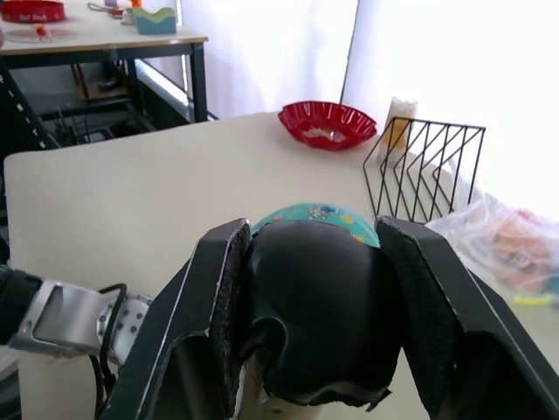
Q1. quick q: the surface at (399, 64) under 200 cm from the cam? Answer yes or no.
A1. yes

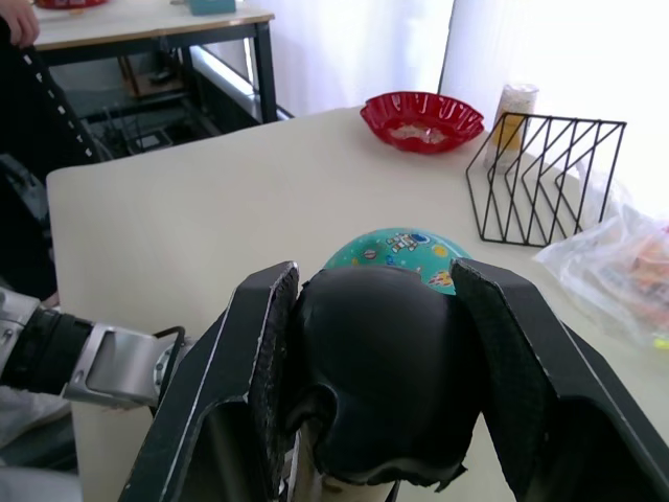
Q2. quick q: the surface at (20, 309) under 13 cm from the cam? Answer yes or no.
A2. no

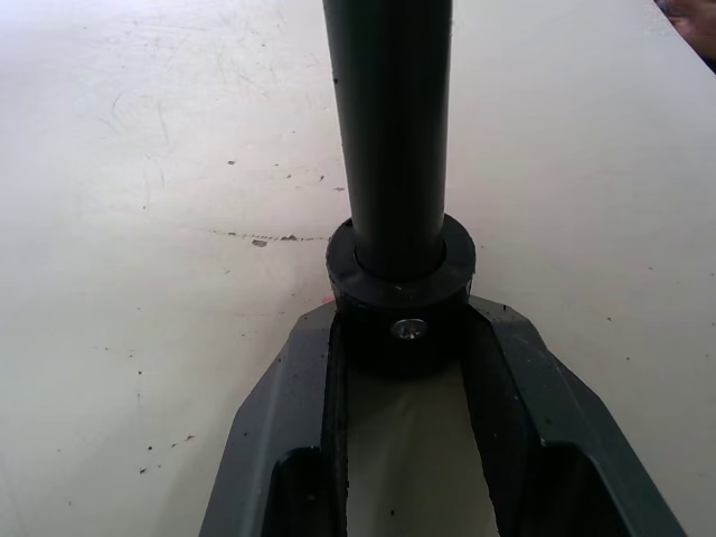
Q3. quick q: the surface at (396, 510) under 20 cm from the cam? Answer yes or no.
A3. yes

